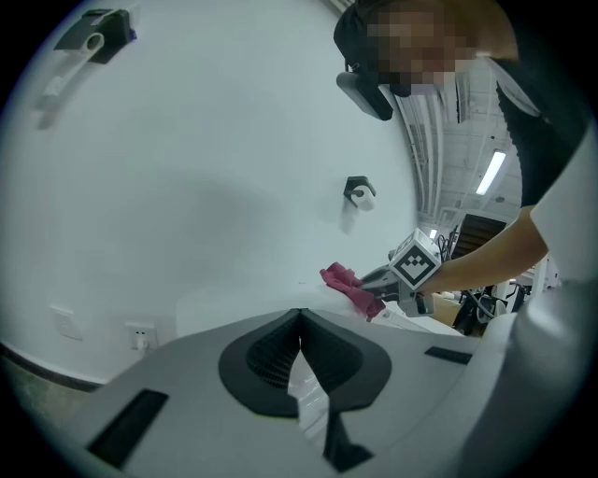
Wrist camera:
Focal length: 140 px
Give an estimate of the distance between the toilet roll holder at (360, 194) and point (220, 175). ~21.9 inches
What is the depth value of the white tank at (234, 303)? ~15.2 inches
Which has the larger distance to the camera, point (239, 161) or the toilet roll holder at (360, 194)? the toilet roll holder at (360, 194)
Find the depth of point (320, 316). ~3.0 inches
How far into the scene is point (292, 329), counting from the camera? ~3.0 inches
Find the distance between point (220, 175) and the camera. ~12.0 inches
